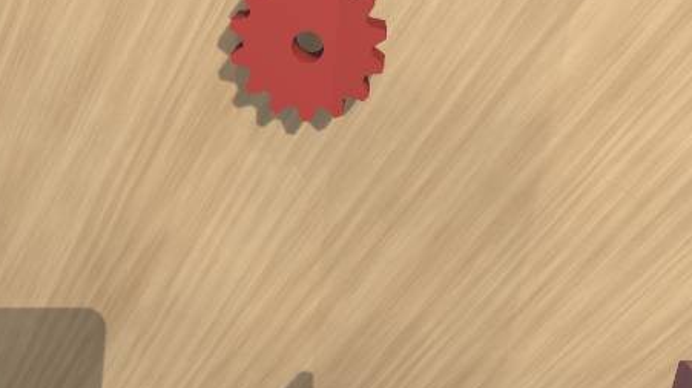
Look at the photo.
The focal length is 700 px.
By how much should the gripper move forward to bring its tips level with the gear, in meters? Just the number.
0.114
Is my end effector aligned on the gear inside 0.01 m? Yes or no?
No
